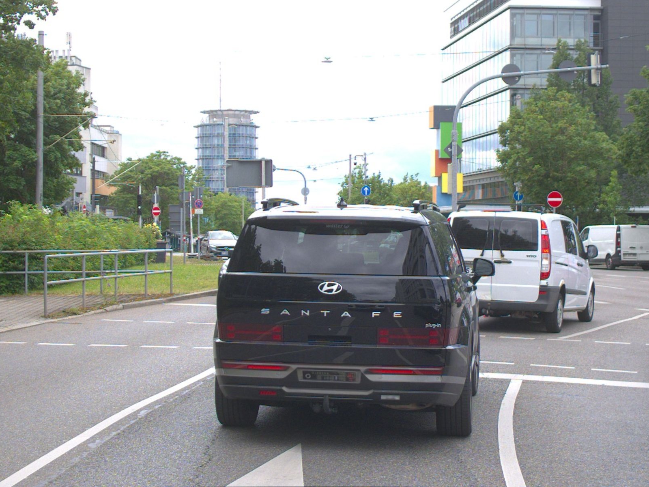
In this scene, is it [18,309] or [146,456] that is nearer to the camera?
[146,456]

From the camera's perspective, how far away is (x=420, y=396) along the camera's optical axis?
923 cm

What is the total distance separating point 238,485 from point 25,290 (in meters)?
21.4

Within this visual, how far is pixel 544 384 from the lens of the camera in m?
14.6

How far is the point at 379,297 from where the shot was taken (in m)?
9.09

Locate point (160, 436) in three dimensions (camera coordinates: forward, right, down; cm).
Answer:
(1009, -119, 139)

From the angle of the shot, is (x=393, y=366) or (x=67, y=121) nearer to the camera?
(x=393, y=366)

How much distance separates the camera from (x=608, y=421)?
11.8 m

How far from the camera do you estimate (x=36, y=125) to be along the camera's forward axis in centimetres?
6553

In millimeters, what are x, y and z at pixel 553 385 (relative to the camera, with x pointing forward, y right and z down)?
(14447, 2372, 1458)

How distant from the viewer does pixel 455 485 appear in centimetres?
852

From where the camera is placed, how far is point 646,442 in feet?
35.2

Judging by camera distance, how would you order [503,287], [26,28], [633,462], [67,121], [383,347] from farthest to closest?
[67,121]
[26,28]
[503,287]
[633,462]
[383,347]

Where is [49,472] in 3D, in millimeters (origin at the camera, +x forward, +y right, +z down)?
(8642, -1713, 1416)

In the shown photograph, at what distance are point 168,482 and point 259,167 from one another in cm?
3668

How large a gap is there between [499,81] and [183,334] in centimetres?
2165

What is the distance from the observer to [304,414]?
9.69m

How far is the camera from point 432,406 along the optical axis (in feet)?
29.7

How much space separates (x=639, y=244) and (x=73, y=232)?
3246 cm

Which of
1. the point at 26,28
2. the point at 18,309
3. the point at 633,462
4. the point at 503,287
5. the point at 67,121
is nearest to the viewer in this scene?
the point at 633,462

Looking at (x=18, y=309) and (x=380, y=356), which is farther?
(x=18, y=309)

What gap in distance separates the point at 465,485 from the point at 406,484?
363 mm

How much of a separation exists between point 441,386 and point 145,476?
6.60 feet
